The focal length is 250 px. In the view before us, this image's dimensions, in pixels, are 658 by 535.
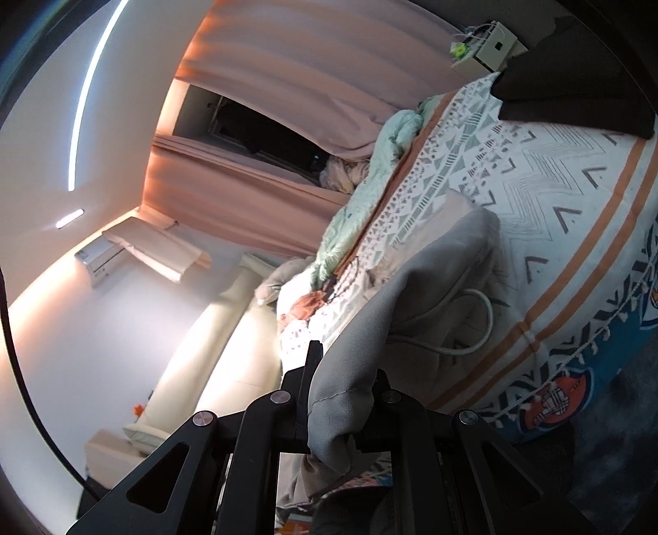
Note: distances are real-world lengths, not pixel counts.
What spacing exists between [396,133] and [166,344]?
75.81 inches

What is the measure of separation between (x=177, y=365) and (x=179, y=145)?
68.62 inches

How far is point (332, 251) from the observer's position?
1510 mm

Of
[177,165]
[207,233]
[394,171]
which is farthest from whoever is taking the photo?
[207,233]

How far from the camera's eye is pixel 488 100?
48.8cm

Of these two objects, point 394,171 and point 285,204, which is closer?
point 394,171

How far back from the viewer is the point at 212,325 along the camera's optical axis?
5.272ft

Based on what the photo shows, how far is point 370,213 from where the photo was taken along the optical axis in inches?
50.38

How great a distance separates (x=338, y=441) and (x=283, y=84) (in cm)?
198.2

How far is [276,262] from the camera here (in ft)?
7.521

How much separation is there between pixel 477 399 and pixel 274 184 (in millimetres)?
1926

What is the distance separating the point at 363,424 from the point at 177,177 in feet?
8.148

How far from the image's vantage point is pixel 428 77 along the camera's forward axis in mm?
1198

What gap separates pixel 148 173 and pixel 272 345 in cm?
204.5

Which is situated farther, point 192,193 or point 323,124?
point 192,193

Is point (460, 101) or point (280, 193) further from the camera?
point (280, 193)

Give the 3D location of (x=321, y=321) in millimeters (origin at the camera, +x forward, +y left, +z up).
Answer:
(1197, 58, -171)

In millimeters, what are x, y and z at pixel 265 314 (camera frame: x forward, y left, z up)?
(1847, 508, -217)

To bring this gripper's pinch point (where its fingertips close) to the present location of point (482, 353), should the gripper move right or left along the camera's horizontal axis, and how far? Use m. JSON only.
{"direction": "right", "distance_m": 0.180}

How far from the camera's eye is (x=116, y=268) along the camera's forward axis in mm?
1526

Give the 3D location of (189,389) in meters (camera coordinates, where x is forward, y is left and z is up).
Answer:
(1.207, 0.826, -0.602)

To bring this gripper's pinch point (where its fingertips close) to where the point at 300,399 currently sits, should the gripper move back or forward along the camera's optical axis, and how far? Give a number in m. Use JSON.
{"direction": "back", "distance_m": 0.051}

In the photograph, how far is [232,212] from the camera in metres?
2.022

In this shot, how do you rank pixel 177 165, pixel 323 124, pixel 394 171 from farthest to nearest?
pixel 177 165 → pixel 323 124 → pixel 394 171

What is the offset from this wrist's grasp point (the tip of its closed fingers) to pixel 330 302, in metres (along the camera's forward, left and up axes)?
(1.089, 0.015, -0.048)

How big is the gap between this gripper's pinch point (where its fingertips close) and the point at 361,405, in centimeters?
5.9

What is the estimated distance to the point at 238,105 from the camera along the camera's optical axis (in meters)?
1.827
